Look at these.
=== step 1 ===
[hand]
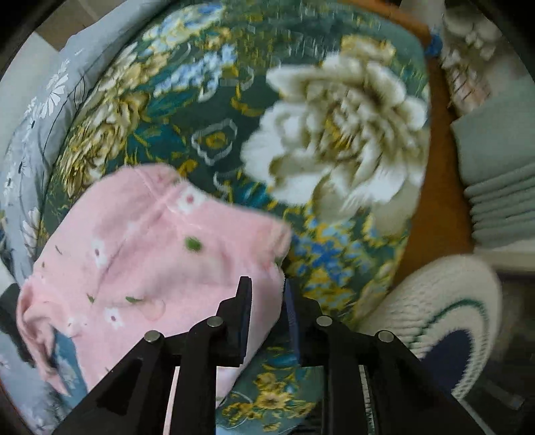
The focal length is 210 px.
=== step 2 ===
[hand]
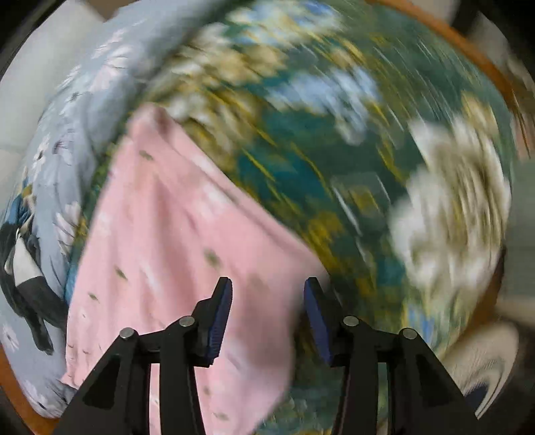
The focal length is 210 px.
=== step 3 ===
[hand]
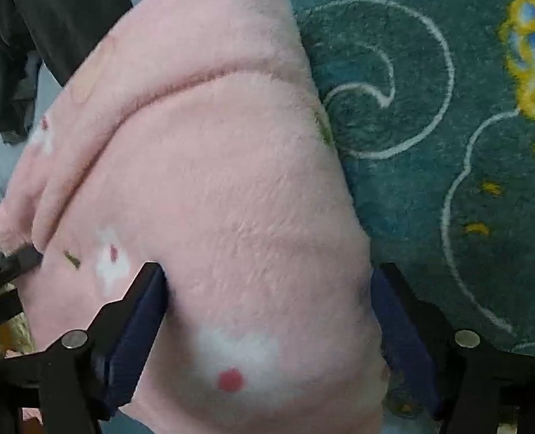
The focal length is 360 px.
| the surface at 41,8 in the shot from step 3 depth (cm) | 24 |
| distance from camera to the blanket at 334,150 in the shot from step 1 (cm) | 20 |
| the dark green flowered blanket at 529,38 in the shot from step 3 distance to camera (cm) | 11 |
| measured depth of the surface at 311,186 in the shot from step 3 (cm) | 12 |
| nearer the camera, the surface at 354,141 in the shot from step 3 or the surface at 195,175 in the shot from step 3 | surface at 195,175 in the shot from step 3 |
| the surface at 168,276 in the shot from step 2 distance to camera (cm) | 22 |
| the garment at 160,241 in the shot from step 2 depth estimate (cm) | 22 |
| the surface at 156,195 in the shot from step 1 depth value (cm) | 19 |
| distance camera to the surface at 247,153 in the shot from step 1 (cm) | 20 |
